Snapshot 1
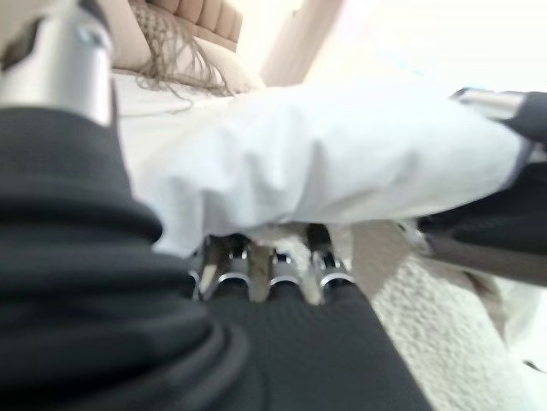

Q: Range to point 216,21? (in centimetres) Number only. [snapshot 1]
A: 185.5
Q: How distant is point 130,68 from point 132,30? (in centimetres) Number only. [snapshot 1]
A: 13.5
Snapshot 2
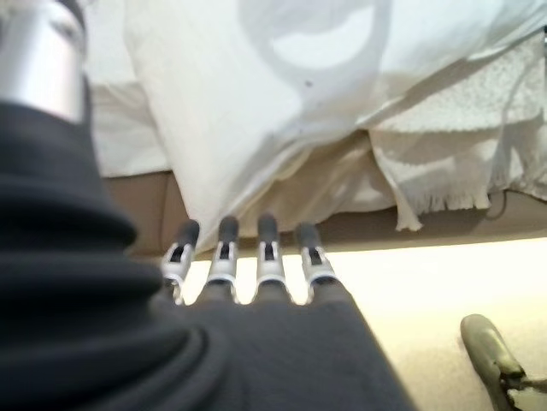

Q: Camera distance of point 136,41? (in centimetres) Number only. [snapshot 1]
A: 96.6
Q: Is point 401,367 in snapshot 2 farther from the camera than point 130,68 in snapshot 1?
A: No
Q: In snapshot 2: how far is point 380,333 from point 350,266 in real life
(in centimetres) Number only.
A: 13.2
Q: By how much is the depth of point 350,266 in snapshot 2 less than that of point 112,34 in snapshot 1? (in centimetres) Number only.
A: 29.6
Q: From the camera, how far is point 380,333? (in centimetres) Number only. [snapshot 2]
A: 54.0
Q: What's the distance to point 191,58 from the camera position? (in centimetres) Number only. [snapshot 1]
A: 115.7
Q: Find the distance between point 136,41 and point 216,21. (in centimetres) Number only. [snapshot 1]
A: 108.7
